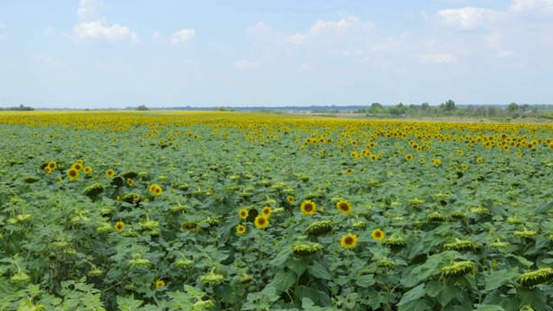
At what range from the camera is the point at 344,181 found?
658cm

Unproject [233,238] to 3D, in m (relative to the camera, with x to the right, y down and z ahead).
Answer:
(-0.43, 0.83, 4.74)

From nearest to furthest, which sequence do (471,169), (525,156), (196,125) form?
(471,169)
(525,156)
(196,125)

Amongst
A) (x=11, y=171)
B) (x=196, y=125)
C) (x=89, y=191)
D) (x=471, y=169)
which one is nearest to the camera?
(x=89, y=191)

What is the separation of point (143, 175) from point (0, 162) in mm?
2839

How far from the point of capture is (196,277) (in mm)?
3890

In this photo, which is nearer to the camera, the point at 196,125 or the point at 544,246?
the point at 544,246

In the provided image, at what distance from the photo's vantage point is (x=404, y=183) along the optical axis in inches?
246

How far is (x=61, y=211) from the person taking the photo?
445 centimetres

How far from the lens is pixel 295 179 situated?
711 cm

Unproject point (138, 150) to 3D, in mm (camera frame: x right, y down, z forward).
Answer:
(-2922, -96, 10044)

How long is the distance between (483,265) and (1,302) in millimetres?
3283

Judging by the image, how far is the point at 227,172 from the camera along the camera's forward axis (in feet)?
25.5

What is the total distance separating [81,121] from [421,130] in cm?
1806

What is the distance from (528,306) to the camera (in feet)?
8.61

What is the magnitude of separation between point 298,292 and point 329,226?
0.58 m

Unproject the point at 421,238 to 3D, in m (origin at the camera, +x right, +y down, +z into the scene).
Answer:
(1.18, 0.67, 3.85)

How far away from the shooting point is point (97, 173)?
738 centimetres

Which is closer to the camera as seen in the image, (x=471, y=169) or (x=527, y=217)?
(x=527, y=217)

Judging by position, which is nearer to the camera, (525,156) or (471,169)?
(471,169)

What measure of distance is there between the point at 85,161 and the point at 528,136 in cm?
1439

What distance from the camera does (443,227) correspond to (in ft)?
11.1

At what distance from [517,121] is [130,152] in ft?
130
